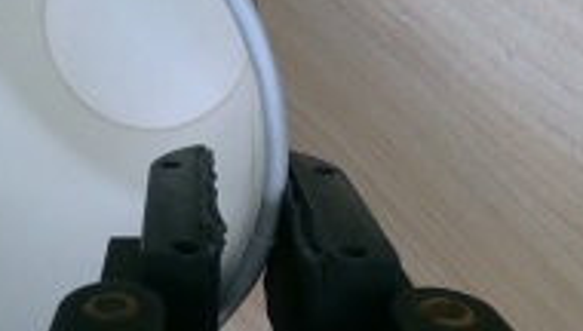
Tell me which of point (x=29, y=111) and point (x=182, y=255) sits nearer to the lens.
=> point (x=182, y=255)
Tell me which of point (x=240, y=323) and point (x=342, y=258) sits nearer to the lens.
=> point (x=342, y=258)
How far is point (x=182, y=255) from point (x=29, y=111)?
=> 4.8 inches
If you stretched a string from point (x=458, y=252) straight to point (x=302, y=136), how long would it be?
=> 2.4 inches
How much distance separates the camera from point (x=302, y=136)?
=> 8.2 inches
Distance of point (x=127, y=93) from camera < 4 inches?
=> no
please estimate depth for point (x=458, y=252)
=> 8.5 inches
